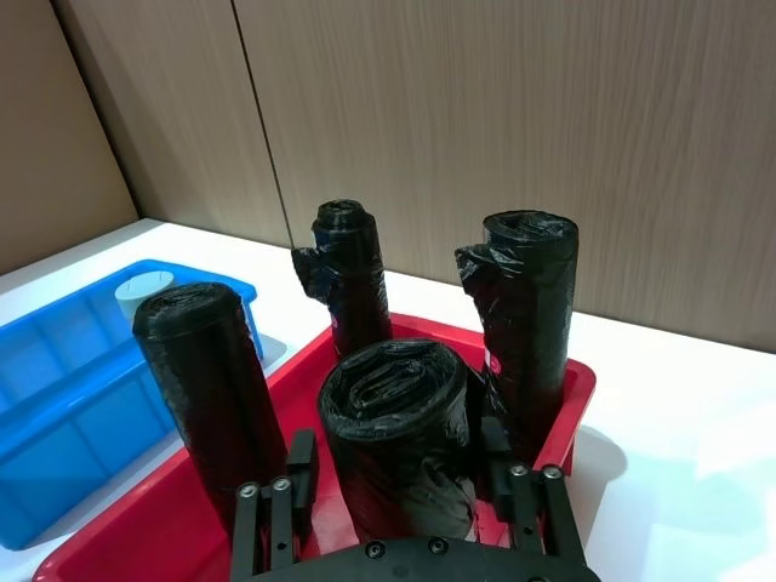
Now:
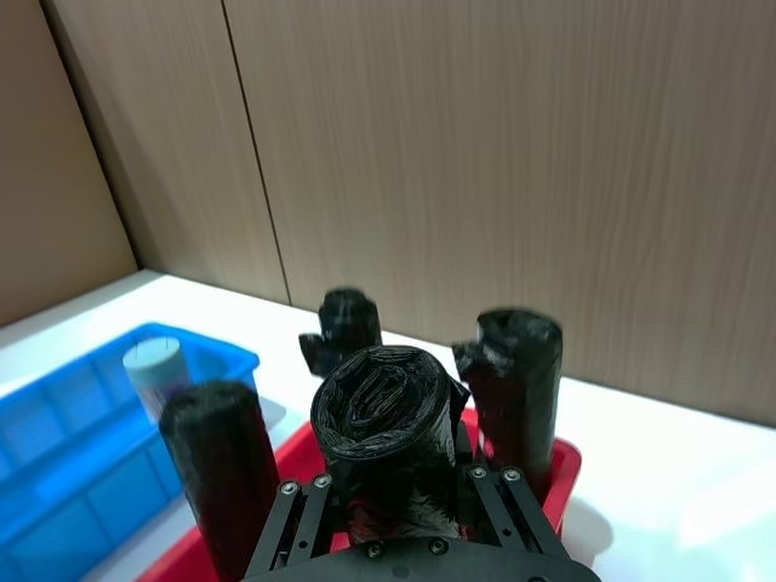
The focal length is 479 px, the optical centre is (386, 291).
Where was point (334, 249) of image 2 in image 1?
[335, 185]
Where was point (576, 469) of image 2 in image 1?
[590, 390]
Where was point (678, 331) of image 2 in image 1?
[702, 256]
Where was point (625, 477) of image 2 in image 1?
[640, 407]
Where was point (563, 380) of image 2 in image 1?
[576, 312]
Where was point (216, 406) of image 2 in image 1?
[194, 306]
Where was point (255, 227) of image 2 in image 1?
[254, 166]
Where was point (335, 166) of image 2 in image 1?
[335, 93]
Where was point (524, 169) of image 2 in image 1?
[538, 81]
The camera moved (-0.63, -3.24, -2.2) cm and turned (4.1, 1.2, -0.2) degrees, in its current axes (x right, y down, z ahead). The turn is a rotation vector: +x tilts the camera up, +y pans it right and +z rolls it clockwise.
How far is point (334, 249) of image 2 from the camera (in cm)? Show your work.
Match in image 1: (335, 185)
Lens distortion: small
Without the rotation = (335, 185) rotated by (-4.1, -1.2, 0.2) degrees = (326, 220)
Parallax in y = 220 − 249 = -29 px
Pixels from centre = 220 − 291 = -71 px
Depth = (focal length × move down − pixels from centre × move ahead) ÷ parallax = (479 × (-3.24) − (-71) × (-2.2)) ÷ (-29) = (-1551.96 − 156.2) ÷ (-29) = -1708.16 ÷ (-29) = 58.9 cm
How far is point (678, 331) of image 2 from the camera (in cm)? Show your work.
Match in image 1: (702, 256)
Lens distortion: small
Without the rotation = (702, 256) rotated by (-4.1, -1.2, 0.2) degrees = (687, 292)
Parallax in y = 292 − 331 = -39 px
Pixels from centre = 292 − 291 = 1 px
Depth = (focal length × move down − pixels from centre × move ahead) ÷ parallax = (479 × (-3.24) − 1 × (-2.2)) ÷ (-39) = (-1551.96 − (-2.2)) ÷ (-39) = -1549.76 ÷ (-39) = 39.7 cm
